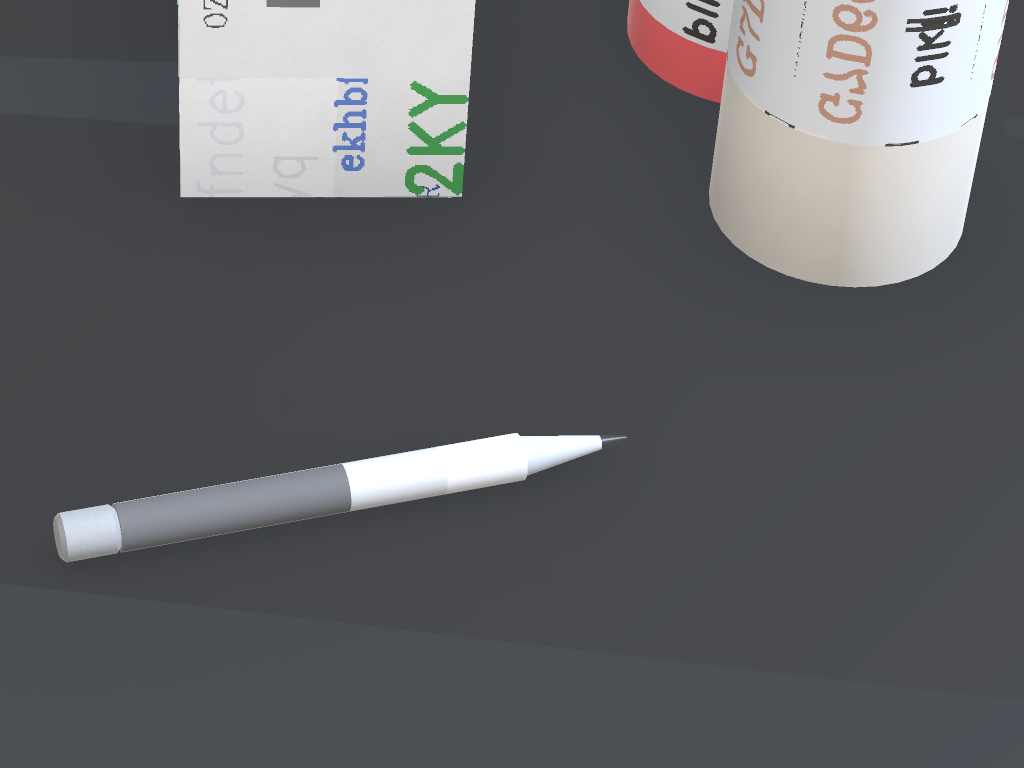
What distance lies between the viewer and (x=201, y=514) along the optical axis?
25.48 inches

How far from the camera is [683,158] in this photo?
0.76 metres

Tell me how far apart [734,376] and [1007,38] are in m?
0.16

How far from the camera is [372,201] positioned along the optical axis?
0.74 metres

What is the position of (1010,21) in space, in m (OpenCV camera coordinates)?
(0.127, -0.092, 0.815)

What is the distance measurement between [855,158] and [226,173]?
144 millimetres

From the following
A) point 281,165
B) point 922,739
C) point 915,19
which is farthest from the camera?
point 281,165

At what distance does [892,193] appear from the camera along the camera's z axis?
71.3cm

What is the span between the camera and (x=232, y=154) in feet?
2.40

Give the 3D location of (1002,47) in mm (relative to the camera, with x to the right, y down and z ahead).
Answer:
(123, -85, 806)

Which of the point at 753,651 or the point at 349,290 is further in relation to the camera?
the point at 349,290

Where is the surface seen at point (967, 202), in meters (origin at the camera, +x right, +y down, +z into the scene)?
(0.105, -0.042, 0.739)

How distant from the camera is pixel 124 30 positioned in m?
0.79

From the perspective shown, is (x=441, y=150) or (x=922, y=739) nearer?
(x=922, y=739)

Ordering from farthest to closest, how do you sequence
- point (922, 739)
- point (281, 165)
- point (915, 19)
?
point (281, 165) > point (915, 19) > point (922, 739)

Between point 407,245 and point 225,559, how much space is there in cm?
11.0

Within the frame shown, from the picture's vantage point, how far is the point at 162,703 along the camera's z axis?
619 mm

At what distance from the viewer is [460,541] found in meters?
0.66

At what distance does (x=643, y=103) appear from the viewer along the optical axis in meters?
0.78

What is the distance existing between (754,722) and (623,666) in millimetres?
29

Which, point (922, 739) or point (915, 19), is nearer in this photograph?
point (922, 739)

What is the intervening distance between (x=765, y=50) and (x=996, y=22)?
0.05 metres

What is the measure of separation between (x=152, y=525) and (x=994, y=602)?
0.17 m
